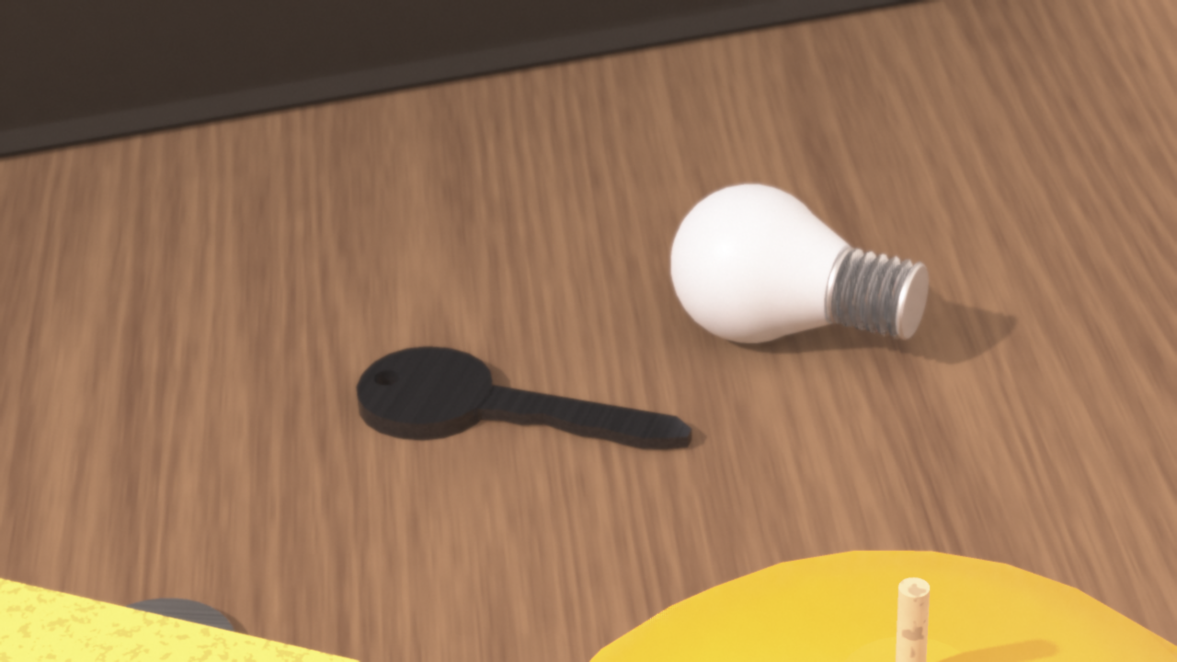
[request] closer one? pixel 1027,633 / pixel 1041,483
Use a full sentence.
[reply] The nearer to the camera, of pixel 1027,633 and pixel 1041,483, is pixel 1027,633.
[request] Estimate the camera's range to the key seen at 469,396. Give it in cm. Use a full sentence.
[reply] Along the camera's viewing axis, the key seen at 469,396 is 37.8 cm out.
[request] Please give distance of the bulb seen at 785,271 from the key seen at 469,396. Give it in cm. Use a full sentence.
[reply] The bulb seen at 785,271 and the key seen at 469,396 are 5.0 cm apart.
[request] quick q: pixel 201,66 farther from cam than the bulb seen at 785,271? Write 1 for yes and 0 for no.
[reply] 1
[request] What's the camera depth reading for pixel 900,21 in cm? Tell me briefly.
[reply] The range from the camera to pixel 900,21 is 48.0 cm.
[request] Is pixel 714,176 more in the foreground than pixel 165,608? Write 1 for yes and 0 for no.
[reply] 0
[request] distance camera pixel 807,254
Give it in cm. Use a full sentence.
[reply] From the look of it, pixel 807,254 is 37.8 cm from the camera.
